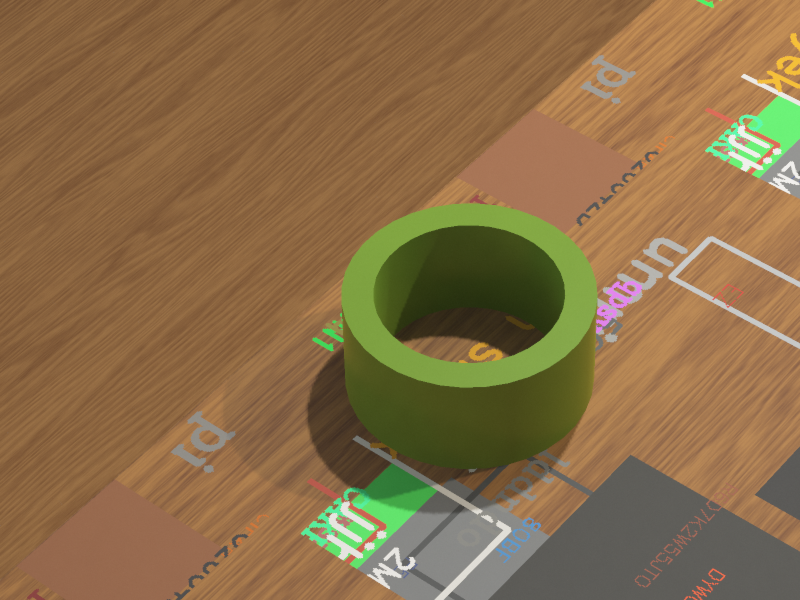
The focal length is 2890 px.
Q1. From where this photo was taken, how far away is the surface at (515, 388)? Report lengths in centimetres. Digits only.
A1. 111.2

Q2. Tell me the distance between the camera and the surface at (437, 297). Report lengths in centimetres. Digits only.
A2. 119.5

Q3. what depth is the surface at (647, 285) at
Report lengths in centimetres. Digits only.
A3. 120.9

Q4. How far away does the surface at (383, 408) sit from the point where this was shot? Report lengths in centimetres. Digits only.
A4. 113.5

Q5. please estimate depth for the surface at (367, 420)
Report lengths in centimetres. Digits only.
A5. 115.2

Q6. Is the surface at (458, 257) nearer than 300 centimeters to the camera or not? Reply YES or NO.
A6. YES

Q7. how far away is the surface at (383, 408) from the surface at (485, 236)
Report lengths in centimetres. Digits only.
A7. 8.8

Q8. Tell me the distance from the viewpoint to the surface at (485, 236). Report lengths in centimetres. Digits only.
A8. 117.2

